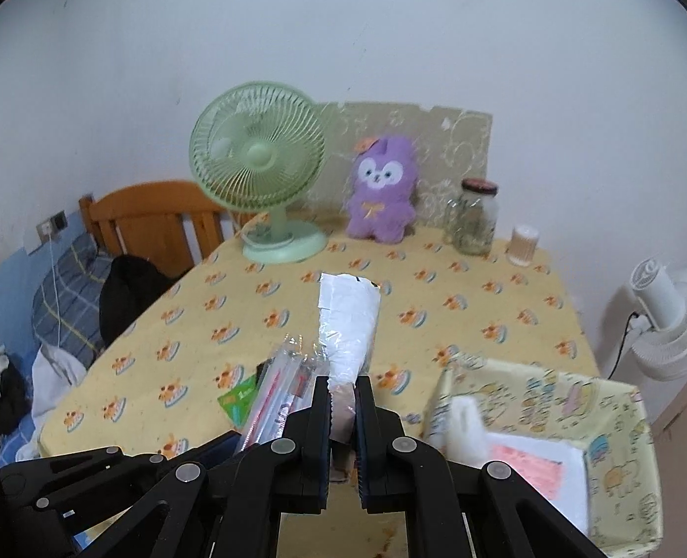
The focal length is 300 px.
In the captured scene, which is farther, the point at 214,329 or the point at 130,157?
the point at 130,157

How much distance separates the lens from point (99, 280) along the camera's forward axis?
83.6 cm

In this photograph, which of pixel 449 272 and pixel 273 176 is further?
pixel 449 272

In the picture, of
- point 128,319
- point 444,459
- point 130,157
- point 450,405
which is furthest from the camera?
point 130,157

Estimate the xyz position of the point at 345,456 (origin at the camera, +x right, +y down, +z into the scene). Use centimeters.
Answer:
(0.1, 6.8, 10.4)

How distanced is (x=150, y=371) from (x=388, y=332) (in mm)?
322

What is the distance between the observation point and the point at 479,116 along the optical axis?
1.706ft

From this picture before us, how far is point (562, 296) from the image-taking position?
1.446ft

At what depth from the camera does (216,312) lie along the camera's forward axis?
435 mm

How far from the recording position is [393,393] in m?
0.305

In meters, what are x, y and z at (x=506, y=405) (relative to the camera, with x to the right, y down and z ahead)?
(0.139, 0.103, 0.214)

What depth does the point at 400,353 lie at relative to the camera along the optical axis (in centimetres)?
35.5

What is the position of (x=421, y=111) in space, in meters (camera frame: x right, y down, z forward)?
(0.160, -0.353, 0.554)

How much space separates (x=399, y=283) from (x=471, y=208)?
0.208m

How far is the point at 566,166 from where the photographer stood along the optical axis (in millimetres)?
500

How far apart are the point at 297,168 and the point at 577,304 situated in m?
0.757

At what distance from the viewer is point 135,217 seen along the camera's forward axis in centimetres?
90.9

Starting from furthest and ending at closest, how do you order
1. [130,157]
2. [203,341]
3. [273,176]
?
[130,157], [273,176], [203,341]

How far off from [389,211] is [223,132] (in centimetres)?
33.6

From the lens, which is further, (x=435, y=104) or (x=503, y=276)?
(x=435, y=104)

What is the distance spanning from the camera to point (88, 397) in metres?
0.281

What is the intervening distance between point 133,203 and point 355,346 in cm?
110.3

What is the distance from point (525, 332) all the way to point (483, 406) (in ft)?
0.675
